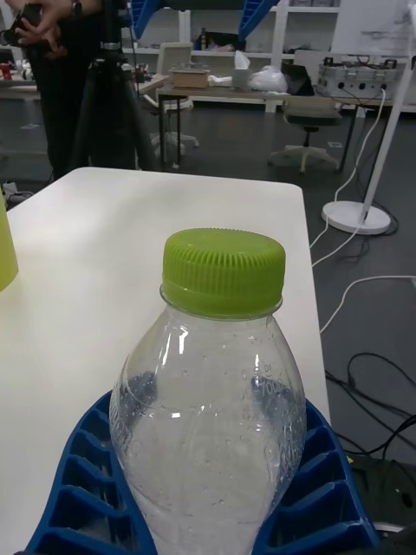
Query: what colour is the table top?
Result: the table top is white.
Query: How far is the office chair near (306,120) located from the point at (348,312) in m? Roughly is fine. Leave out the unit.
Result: 2.1
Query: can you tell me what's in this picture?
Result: a blue gripper is holding a clear bottle by a white table, with a person, a tripod, chairs and desks in the background of what looks like a lab.
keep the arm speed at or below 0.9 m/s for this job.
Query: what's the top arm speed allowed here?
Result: 0.9 m/s
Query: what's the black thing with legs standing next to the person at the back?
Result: it looks like a tripod.
